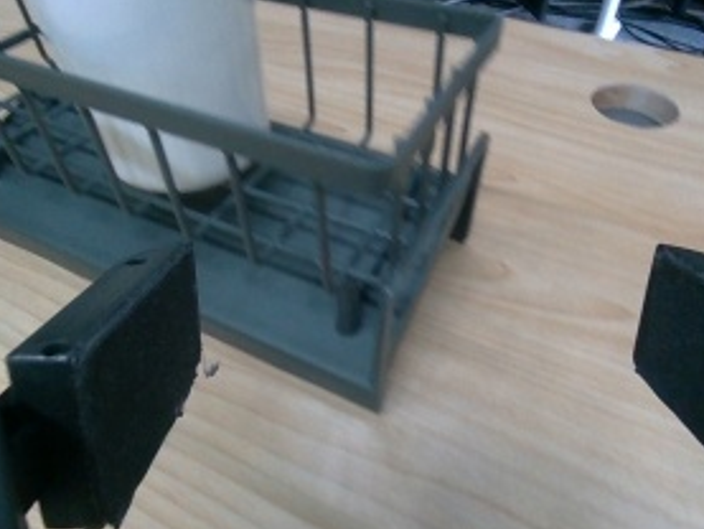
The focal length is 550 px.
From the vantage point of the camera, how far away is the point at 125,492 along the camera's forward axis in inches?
2.86

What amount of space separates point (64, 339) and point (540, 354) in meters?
0.178

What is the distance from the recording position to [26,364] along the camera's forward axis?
62 millimetres

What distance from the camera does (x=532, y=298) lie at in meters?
0.225

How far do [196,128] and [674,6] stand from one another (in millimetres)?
2038

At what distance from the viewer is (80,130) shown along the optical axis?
0.848 feet

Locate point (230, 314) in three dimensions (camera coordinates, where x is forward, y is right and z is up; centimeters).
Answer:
(20.5, -4.5, -1.8)

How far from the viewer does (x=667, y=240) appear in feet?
0.809

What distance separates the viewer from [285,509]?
0.564 ft

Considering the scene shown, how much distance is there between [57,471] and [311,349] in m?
0.130

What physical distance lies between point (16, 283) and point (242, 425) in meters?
0.125

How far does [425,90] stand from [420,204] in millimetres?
157

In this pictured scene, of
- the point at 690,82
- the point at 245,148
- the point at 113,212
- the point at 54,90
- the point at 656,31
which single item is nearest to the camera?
the point at 245,148

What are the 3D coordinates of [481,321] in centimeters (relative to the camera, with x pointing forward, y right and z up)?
(21.8, 5.1, -2.3)

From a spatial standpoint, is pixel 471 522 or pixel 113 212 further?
pixel 113 212

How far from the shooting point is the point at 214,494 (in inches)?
6.92

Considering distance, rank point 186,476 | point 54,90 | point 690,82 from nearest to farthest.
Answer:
1. point 54,90
2. point 186,476
3. point 690,82

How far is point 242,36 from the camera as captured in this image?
17.4 centimetres

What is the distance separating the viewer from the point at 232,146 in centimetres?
13.7

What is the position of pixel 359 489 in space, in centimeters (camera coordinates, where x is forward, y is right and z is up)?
(17.6, 0.3, -7.1)

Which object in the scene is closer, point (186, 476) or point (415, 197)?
point (186, 476)

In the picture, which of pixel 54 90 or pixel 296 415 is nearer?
pixel 54 90

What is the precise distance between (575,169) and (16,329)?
0.268m
